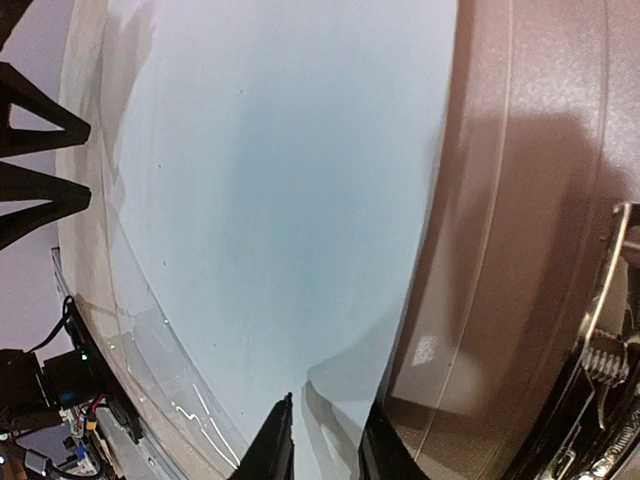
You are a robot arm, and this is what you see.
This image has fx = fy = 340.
(1) Which way is the brown card at (520,200) from the gripper, left or right?
Solution: The brown card at (520,200) is positioned to the gripper's right.
(2) In the tool frame, what's the up-or-down component of the offset to the brown card at (520,200) from the tool axis?
Solution: Measured in the wrist cam image, the brown card at (520,200)'s vertical distance from the end effector's aim line is 0.068 meters up.
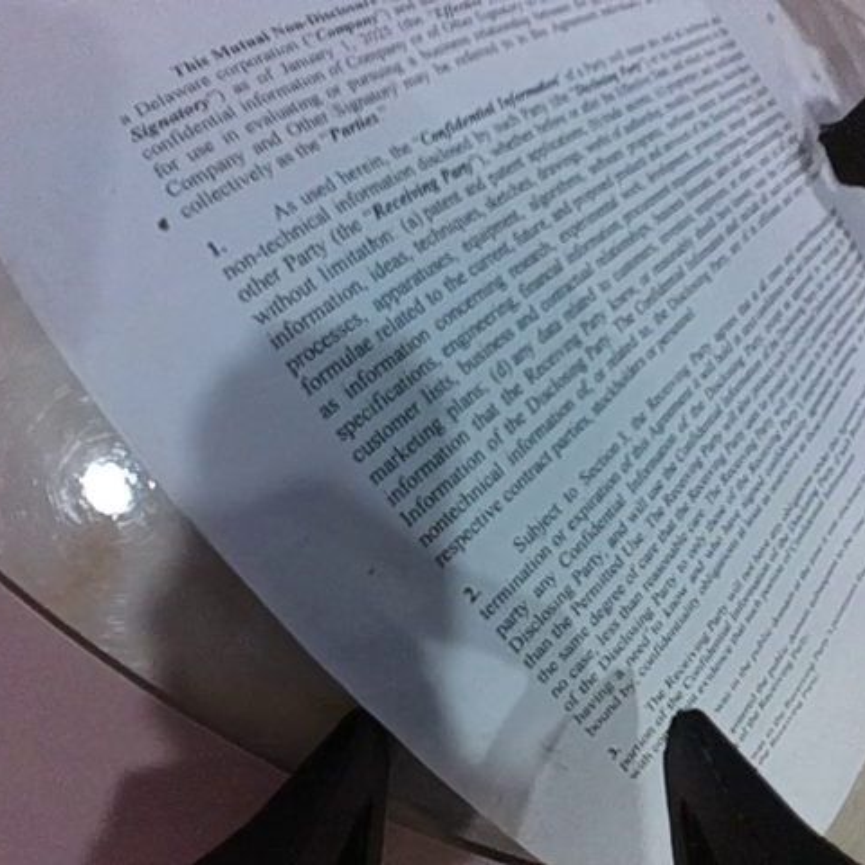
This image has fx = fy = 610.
(3) In the tool frame, what's the up-or-down component of the offset to the top sheet at (546,343) from the tool axis?
Solution: Measured in the wrist cam image, the top sheet at (546,343)'s vertical distance from the end effector's aim line is 0.052 meters up.
